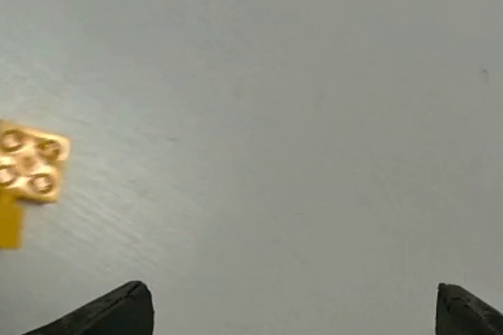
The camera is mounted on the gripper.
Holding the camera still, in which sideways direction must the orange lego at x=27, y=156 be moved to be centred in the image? right
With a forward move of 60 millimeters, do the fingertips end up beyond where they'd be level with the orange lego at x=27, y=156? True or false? false
